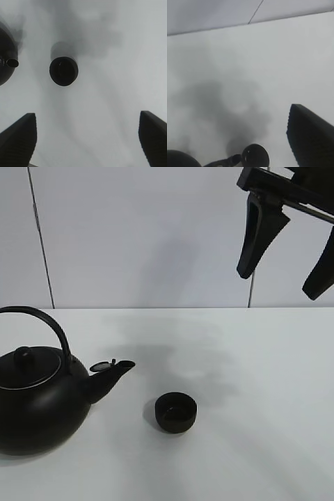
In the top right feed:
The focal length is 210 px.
Operator: Tell me the horizontal and vertical moves to align the end effector with the teacup at (255, 158). I need it in cm. Roughly is fine. Leave out the unit. Use signs: + is right and up.
Robot: [7, -24]
Operator: How far are the gripper fingertips from the kettle at (173, 163) (cm)? Roughly is fine. Leave out the unit.
Robot: 23
Operator: Need depth of the teacup at (255, 158) from the camera. I need it in cm. Roughly is fine. Leave out the unit.
Robot: 40
